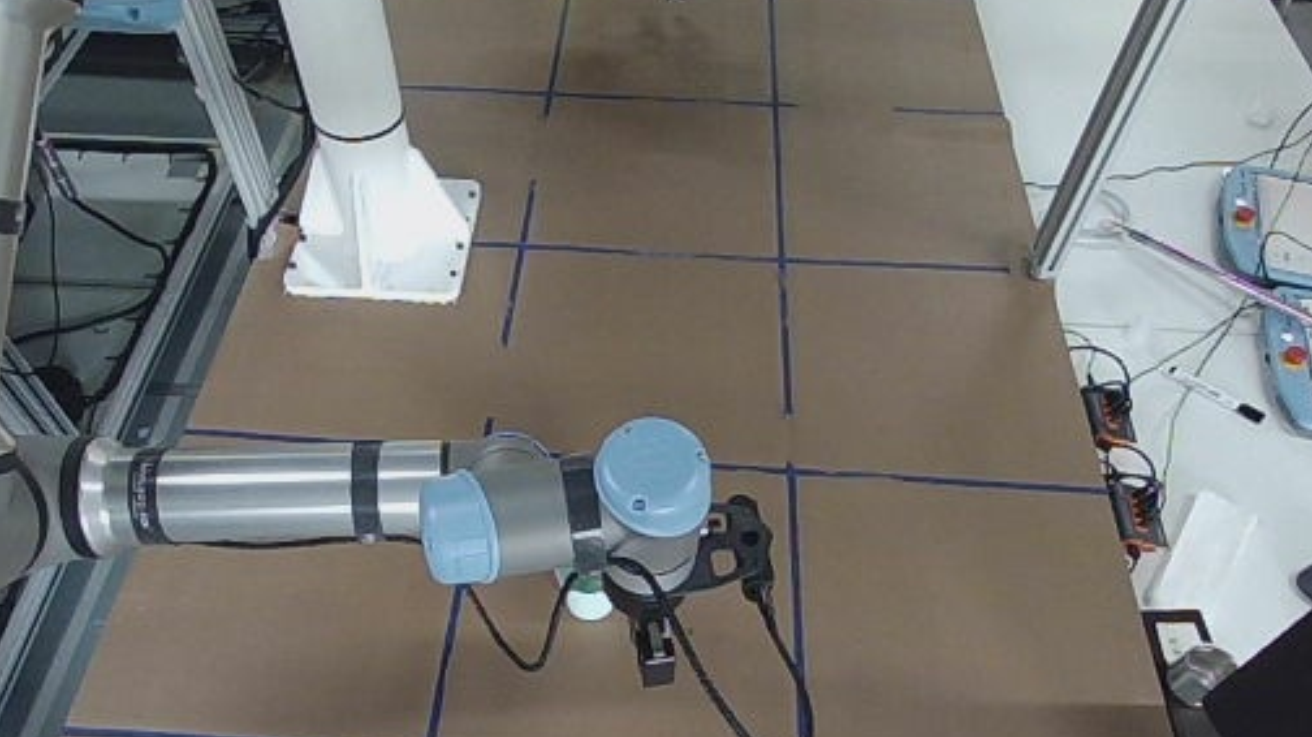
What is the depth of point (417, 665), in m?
1.08
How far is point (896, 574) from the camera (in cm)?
115.3
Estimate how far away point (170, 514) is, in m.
0.72
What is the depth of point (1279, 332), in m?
1.49
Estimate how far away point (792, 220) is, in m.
1.52
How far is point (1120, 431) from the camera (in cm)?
137.8
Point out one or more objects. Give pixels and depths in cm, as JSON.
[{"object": "small metal cup", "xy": [1196, 673], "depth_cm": 108.8}, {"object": "aluminium frame post", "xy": [1131, 100], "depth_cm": 118.4}]
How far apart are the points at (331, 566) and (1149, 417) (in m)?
1.18
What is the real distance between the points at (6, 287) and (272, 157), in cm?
88.1
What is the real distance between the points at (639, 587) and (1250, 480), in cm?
109.0
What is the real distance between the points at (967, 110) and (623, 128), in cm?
60.9
